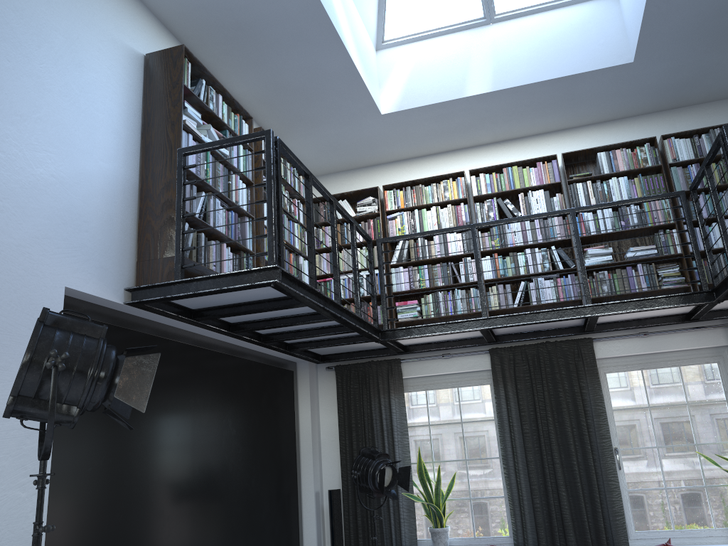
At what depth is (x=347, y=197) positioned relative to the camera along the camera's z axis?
6774 mm

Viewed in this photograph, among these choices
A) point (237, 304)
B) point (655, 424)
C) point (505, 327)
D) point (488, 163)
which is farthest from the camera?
point (488, 163)

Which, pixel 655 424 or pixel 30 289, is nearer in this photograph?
pixel 30 289

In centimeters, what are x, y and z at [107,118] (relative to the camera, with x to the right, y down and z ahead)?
(-151, -76, 370)

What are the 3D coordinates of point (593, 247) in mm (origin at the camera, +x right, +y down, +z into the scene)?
(2110, 0, 5796)

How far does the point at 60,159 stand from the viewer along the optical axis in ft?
10.7

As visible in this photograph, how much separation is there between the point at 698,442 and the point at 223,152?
4679 millimetres

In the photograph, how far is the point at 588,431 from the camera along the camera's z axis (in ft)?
18.2

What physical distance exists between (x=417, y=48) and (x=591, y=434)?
3870 millimetres

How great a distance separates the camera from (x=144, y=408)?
85.3 inches

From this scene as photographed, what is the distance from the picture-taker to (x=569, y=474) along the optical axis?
5.47 m

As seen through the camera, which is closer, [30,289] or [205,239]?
[30,289]

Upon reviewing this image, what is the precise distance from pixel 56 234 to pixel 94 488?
4.42ft

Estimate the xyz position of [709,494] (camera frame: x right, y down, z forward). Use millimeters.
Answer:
(2933, 2096, 5352)

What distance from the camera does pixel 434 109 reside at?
589 centimetres

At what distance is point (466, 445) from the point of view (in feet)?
19.7

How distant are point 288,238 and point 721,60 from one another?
13.3 feet

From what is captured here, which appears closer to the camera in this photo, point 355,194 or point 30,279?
point 30,279

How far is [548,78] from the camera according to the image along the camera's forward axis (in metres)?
5.54

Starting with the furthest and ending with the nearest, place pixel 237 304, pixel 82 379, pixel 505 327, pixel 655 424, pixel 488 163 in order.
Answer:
pixel 488 163
pixel 655 424
pixel 505 327
pixel 237 304
pixel 82 379

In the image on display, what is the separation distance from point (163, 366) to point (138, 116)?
1609mm

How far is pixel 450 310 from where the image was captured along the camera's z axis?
19.7 feet

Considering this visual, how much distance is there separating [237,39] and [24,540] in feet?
11.5
